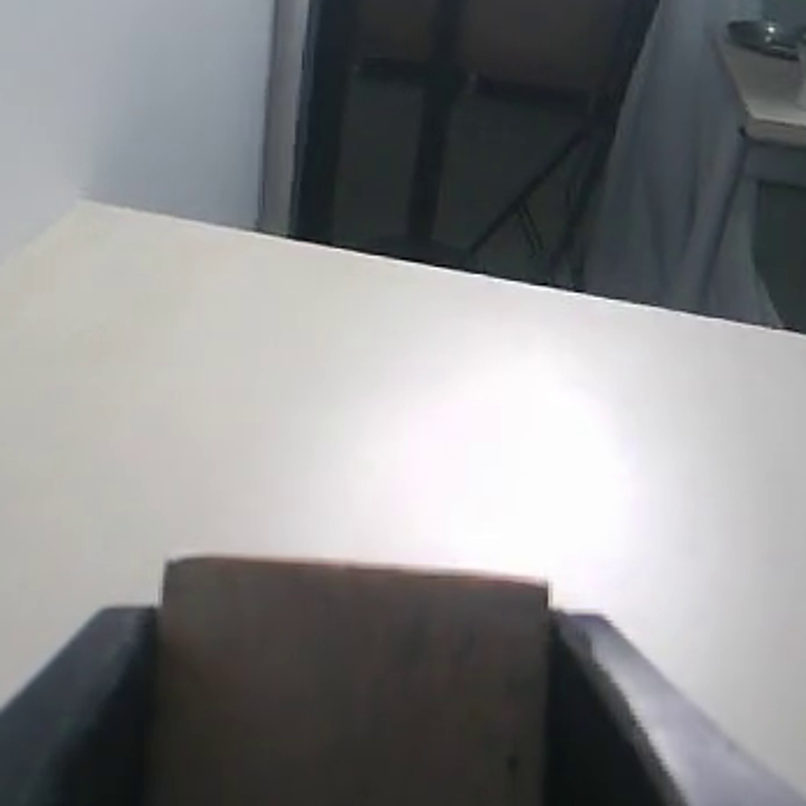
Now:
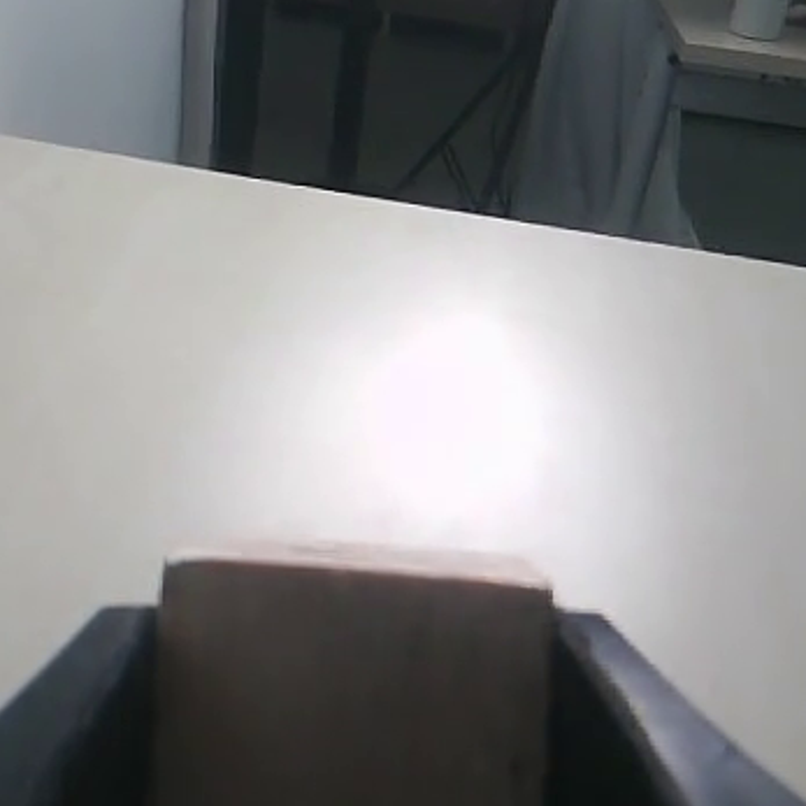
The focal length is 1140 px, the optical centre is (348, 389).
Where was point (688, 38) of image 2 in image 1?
[756, 112]
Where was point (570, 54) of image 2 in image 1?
[645, 121]
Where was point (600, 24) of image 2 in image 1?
[676, 93]
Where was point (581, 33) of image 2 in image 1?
[657, 102]
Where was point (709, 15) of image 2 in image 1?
[779, 89]
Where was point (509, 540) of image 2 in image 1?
hidden
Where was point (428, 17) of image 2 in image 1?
[510, 80]
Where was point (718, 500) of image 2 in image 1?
[741, 563]
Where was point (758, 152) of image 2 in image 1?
out of view
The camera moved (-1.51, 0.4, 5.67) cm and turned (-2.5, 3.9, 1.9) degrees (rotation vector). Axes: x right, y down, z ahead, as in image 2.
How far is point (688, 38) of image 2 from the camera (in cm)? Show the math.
Same point in image 1: (756, 112)
Lens distortion: small
With the camera's turn undone = (756, 112) rotated by (2.5, -3.9, -1.9) degrees = (665, 53)
Shift in x = 665 - 688 = -23 px
Pixels from centre = 665 - 348 = 317 px
Depth = (focal length * move right - pixels from centre * move ahead) / shift = (1140 * (-1.51) - 317 * 5.67) / (-23) = (-1721.4 - 1797.39) / (-23) = -3518.79 / (-23) = 153.0 cm
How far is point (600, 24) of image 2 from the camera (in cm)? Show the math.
Same point in image 1: (676, 93)
Lens distortion: small
With the camera's turn undone = (676, 93) rotated by (2.5, -3.9, -1.9) degrees = (586, 35)
Shift in x = 586 - 600 = -14 px
Pixels from centre = 586 - 348 = 238 px
Depth = (focal length * move right - pixels from centre * move ahead) / shift = (1140 * (-1.51) - 238 * 5.67) / (-14) = (-1721.4 - 1349.46) / (-14) = -3070.86 / (-14) = 219.3 cm
